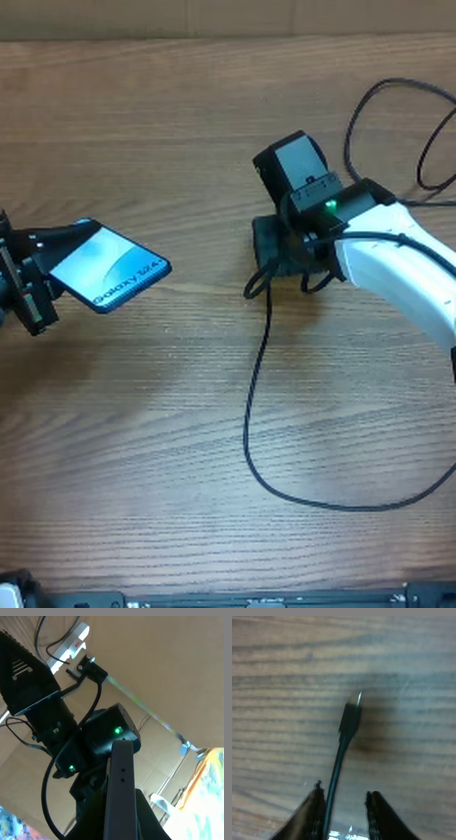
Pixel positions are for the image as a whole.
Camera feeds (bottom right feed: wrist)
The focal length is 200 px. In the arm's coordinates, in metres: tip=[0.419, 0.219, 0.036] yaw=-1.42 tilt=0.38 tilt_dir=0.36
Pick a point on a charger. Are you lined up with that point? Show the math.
Charger: at (340, 753)
Spot straight below the gripper: (356, 774)
Gap right in the image ≈ -0.010 m
Gap up in the image ≈ 0.015 m
Image right, in the arm's axes = (cos(yaw), sin(yaw)) = (cos(-1.42), sin(-1.42)) = (0.150, -0.989)
Image up, in the arm's axes = (-sin(yaw), cos(yaw)) = (0.989, 0.150)
Move = gap right × image right + gap up × image up = -0.010 × (0.150, -0.989) + 0.015 × (0.989, 0.150) = (0.013, 0.012) m
Target = tip + move = (0.419, 0.219) + (0.013, 0.012) = (0.432, 0.231) m
Distance to move = √(0.013² + 0.012²) = 0.018 m
Lined up (within 0.02 m)? 0.018 < 0.02, so yes
